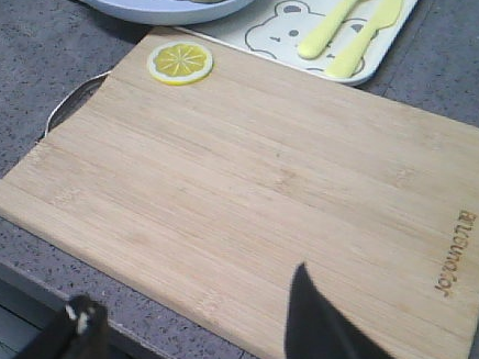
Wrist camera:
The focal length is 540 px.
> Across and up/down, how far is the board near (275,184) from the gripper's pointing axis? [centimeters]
Go 6 centimeters right and 7 centimeters down.
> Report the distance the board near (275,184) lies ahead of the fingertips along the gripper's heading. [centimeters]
I'd say 27 centimeters.
